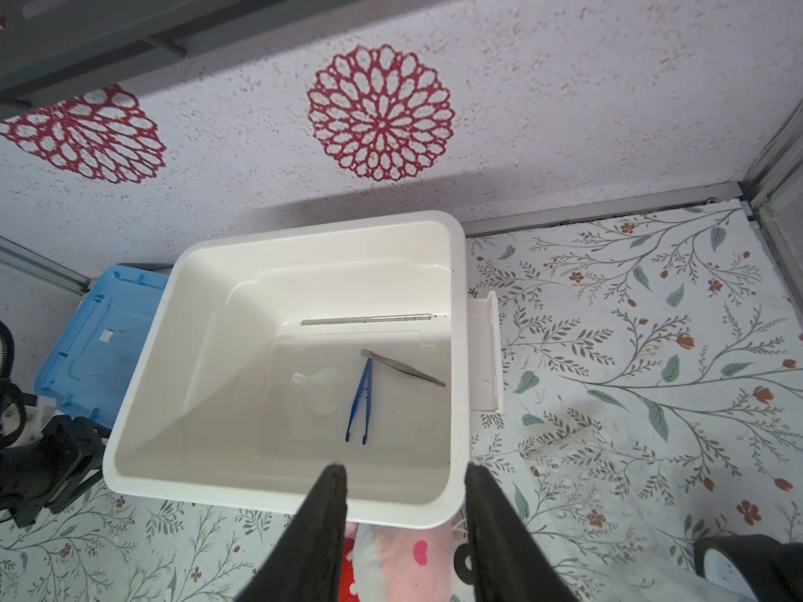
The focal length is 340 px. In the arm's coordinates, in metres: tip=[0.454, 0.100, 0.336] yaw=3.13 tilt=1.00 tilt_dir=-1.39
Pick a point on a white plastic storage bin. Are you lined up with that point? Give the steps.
White plastic storage bin: pixel (226, 433)
Going straight down, the gripper lands at: (487, 487)
Error right in the picture ≈ -0.305 m
Error up in the picture ≈ 0.058 m
Picture right, in the arm's axes = (cos(yaw), sin(yaw)) = (cos(3.13), sin(3.13)) = (-1.000, 0.012)
Picture up, in the arm's axes = (-sin(yaw), cos(yaw)) = (-0.012, -1.000)
Move = error right × picture right + error up × picture up = -0.305 × (-1.000, 0.012) + 0.058 × (-0.012, -1.000) = (0.304, -0.062) m
Goal = tip + move = (0.454, 0.100) + (0.304, -0.062) = (0.758, 0.038) m
Length of the move = √(0.304² + (-0.062)²) = 0.310 m
Lined up (within 0.02 m)? 0.310 ≥ 0.02, so no
